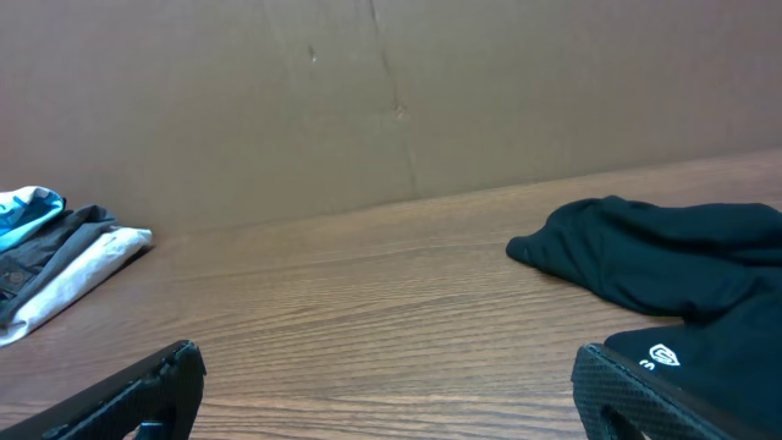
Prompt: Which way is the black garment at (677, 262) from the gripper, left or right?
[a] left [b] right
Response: [b] right

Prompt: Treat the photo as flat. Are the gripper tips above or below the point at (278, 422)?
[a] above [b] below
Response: [a] above

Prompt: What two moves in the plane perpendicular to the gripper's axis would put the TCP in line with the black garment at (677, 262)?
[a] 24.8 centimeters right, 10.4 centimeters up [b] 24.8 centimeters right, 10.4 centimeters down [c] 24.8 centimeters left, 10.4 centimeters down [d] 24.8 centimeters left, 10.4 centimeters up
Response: [b] 24.8 centimeters right, 10.4 centimeters down

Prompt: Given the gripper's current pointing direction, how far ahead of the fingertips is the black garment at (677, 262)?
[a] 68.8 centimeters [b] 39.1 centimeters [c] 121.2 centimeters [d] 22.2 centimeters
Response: [d] 22.2 centimeters

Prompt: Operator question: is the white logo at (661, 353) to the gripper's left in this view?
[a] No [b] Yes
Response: [a] No

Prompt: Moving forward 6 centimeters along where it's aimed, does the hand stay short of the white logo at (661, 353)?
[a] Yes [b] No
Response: [a] Yes

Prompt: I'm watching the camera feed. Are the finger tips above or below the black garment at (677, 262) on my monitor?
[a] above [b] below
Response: [b] below

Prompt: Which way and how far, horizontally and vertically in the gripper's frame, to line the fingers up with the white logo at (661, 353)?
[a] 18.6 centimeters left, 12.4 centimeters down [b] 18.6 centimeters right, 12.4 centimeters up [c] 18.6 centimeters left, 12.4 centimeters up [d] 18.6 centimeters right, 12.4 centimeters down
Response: [d] 18.6 centimeters right, 12.4 centimeters down

